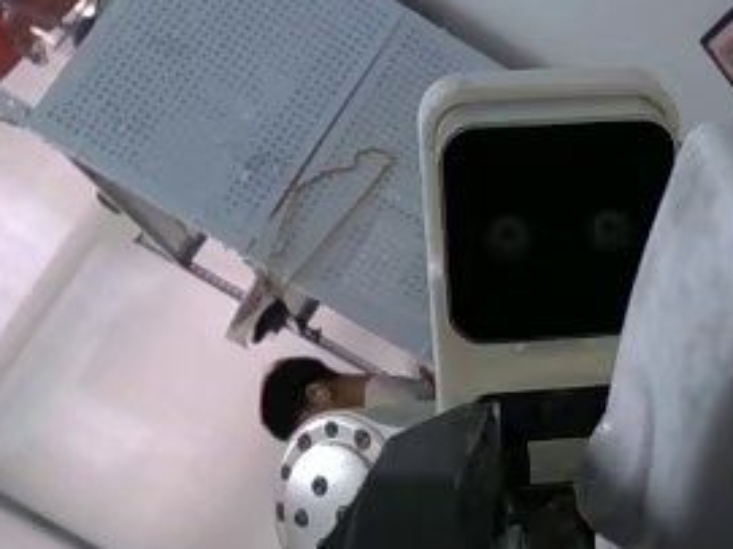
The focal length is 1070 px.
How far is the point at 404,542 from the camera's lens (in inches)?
2.79

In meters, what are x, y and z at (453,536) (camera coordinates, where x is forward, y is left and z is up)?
(0.070, -0.006, -0.017)

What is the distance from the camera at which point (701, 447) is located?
0.254 ft

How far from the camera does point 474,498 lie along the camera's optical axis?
7.4cm

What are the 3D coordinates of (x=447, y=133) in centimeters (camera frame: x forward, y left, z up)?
(17.9, -1.4, 2.3)

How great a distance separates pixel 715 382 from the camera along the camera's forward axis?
75 millimetres

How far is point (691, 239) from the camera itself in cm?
8.0

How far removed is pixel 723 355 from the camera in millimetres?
74

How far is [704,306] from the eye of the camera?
0.08 meters

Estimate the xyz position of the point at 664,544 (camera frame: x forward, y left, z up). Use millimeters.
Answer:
(84, -24, -22)

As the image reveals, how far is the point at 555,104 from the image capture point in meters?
0.18

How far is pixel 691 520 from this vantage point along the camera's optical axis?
81mm
